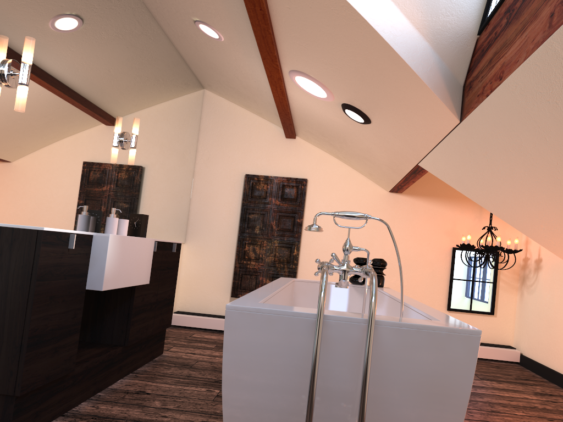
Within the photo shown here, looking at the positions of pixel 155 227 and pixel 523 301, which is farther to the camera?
pixel 523 301

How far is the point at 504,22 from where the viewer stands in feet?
6.32

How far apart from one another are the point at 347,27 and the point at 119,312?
79.1 inches

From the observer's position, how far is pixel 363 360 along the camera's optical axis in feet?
5.09

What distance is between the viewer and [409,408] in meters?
1.57

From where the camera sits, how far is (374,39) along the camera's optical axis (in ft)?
7.20

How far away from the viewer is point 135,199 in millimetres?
3664

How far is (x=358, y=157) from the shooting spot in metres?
4.42

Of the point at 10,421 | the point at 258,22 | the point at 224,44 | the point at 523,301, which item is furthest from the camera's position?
the point at 523,301

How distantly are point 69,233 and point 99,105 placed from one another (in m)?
1.20

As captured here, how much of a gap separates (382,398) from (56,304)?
1369 millimetres

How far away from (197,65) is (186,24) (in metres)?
0.94

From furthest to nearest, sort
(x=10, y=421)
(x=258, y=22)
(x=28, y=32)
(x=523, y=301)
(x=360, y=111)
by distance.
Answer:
1. (x=523, y=301)
2. (x=360, y=111)
3. (x=258, y=22)
4. (x=28, y=32)
5. (x=10, y=421)

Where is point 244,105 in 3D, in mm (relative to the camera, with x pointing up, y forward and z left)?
(1295, 5033, 383)

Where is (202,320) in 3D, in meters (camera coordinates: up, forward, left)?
(-0.89, 4.81, 0.78)

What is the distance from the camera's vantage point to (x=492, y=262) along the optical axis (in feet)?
14.3

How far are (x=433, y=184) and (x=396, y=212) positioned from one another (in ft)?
1.56

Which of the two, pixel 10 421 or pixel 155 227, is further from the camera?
pixel 155 227

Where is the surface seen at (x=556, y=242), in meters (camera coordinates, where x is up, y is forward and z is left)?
(-0.05, 2.21, -1.25)

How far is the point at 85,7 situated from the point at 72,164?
88 centimetres

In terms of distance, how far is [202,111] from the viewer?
5.22 m

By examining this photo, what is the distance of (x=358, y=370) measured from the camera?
156cm

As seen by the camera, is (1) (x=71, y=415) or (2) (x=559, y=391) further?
(2) (x=559, y=391)
